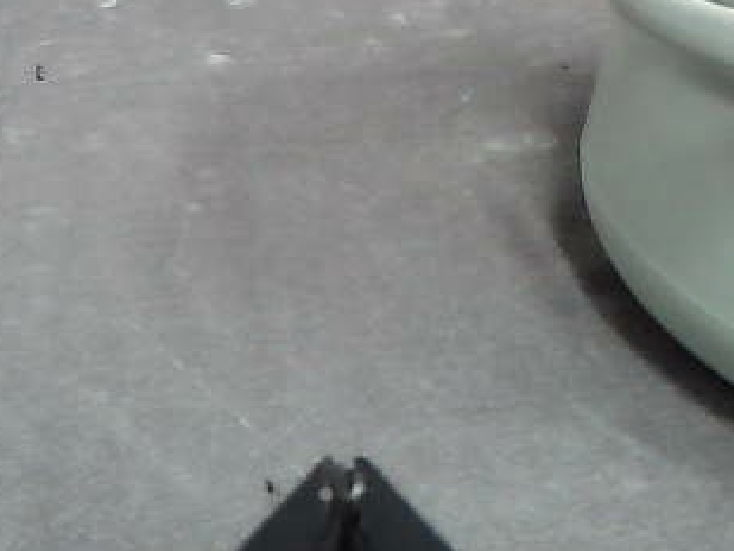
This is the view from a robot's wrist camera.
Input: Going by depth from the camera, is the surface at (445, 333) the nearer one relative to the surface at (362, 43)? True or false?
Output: true
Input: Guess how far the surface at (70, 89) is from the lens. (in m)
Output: 0.46 m, roughly.
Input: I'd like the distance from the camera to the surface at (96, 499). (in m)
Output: About 0.27 m.
